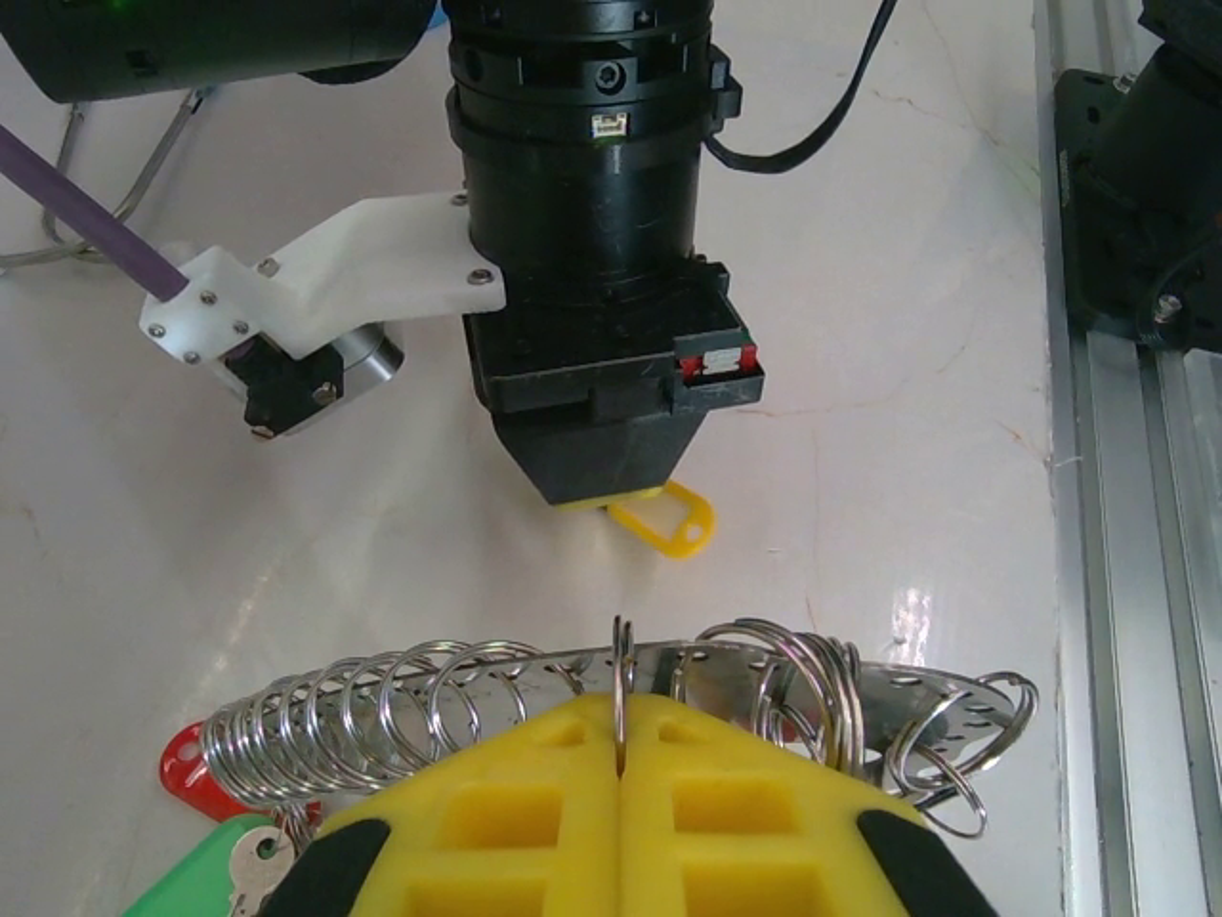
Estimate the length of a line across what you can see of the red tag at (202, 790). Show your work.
True size ≈ 2.7 cm
Opposite edges: (173, 738), (219, 820)
Size in the image = √((219 - 173)² + (820 - 738)²) = 94 px
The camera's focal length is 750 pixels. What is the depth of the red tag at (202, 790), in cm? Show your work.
Depth = focal length × true size / size in the image = 750 × 2.7 / 94 = 21.5 cm
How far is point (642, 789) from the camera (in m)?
0.069
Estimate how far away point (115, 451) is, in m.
0.266
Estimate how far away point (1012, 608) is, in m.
0.258
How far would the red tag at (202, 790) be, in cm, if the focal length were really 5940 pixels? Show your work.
Depth = focal length × true size / size in the image = 5940 × 2.7 / 94 = 170.6 cm
